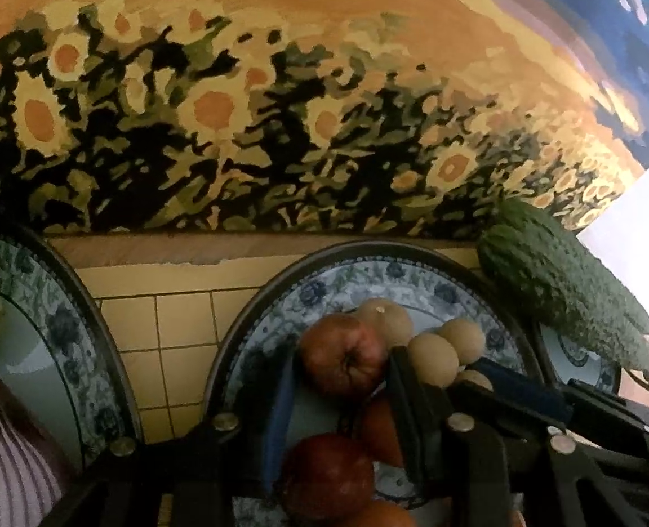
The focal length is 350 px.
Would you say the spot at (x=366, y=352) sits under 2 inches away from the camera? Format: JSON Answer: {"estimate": false}
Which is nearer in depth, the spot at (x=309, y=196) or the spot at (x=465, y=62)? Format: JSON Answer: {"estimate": "spot at (x=465, y=62)"}
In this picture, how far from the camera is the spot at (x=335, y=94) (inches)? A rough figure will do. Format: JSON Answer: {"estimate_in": 4}
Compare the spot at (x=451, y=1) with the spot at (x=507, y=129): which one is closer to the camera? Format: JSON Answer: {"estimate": "spot at (x=451, y=1)"}
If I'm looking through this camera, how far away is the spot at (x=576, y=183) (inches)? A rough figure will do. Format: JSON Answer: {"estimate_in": 7}
